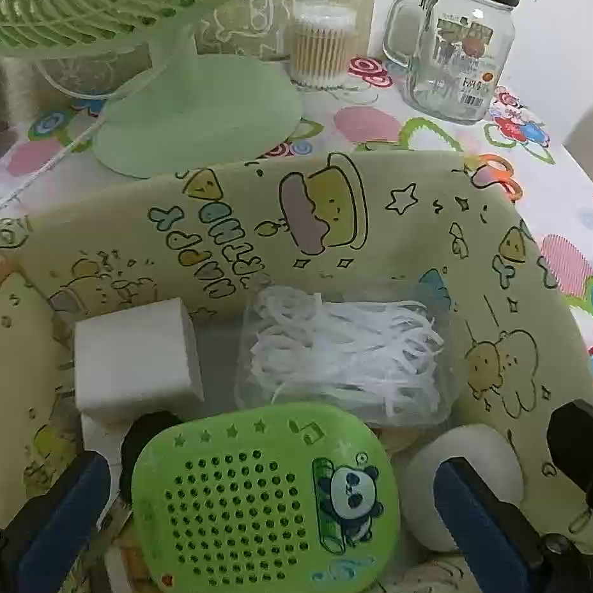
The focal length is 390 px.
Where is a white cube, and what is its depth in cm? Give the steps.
Position in the image: (135, 364)
Endpoints: (127, 308), (141, 414)
Size in pixels = √((141 − 127)² + (414 − 308)²) = 107 px
Physical size ≈ 4.1 cm
Distance from the camera = focal length × physical size ÷ size in pixels = 390 × 4.1 ÷ 107 = 14.9 cm
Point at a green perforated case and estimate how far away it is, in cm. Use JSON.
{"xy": [269, 508], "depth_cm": 12.0}
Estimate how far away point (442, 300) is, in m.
0.159
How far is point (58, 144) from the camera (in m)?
0.281
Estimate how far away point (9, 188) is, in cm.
26.2
